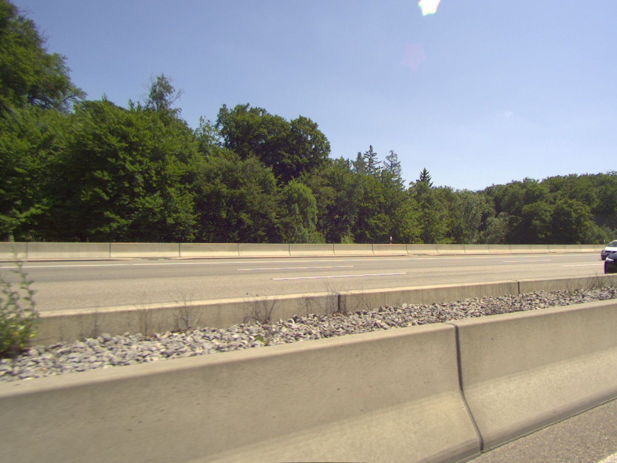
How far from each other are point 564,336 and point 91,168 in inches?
1577

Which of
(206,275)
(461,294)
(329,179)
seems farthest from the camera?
(329,179)

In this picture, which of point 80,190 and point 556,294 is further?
point 80,190

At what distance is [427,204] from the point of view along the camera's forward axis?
75.5 m

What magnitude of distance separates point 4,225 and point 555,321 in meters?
40.8

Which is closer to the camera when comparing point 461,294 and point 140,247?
point 461,294

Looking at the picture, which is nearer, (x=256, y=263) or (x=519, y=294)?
(x=519, y=294)

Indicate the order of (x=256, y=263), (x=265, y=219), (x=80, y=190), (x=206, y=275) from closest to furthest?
(x=206, y=275)
(x=256, y=263)
(x=80, y=190)
(x=265, y=219)

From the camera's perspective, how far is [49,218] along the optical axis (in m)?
35.2

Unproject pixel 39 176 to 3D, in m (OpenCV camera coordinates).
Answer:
(-25.77, -5.02, 37.55)

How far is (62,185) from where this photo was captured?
118ft

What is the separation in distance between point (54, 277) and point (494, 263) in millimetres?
19345

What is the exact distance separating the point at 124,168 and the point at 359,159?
47.3m

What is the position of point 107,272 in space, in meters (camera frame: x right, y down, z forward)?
(-6.82, 1.35, 13.23)

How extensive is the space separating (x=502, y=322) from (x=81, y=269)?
1501cm

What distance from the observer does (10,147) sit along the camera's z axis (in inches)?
1310

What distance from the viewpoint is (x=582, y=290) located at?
6.09 m

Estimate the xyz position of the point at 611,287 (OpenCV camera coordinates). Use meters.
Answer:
(5.49, 0.97, 6.64)

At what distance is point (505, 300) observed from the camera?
5.05 metres

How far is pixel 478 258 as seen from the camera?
23741 mm

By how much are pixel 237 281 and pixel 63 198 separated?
29924 millimetres

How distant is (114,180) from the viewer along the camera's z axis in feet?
110

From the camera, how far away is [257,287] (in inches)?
400
